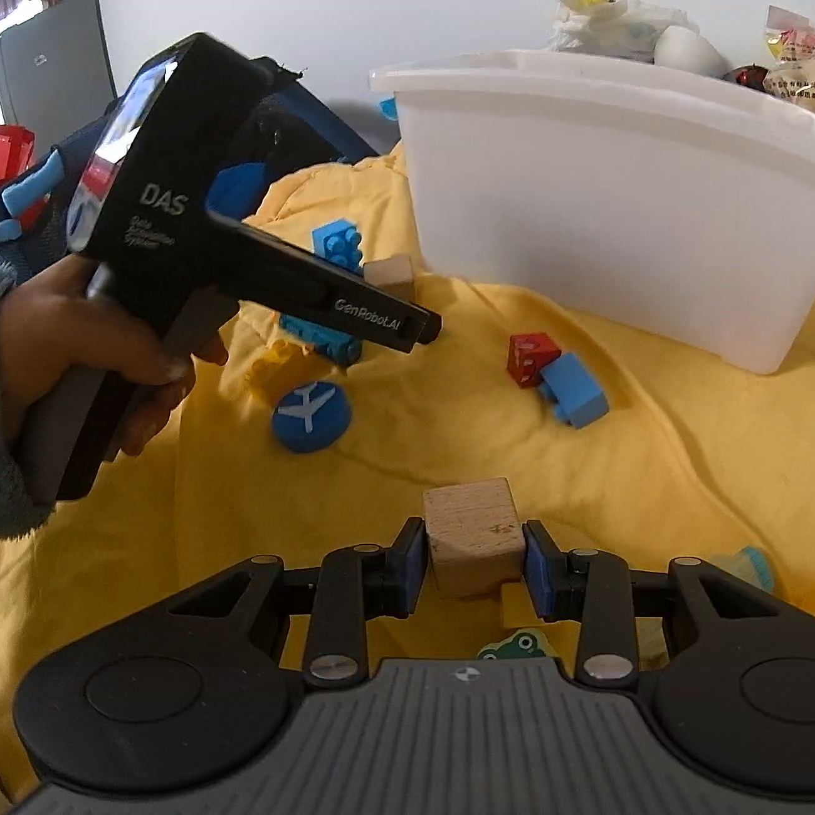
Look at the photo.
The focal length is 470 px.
With focus locked on the red block seen at (530, 358), does the wooden cube seen at (474, 533) sit behind the focus or in front of the focus? Format: JSON
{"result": "in front of the focus"}

Assuming they are the same real size, which would fill more of this camera's frame, the red block seen at (530, 358) or the wooden cube seen at (474, 533)? Format: JSON
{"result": "the wooden cube"}

If you swept your eyes down from the top edge of the picture, which of the red block seen at (530, 358) or the wooden cube seen at (474, 533) would you come to first? Format: JSON
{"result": "the red block"}

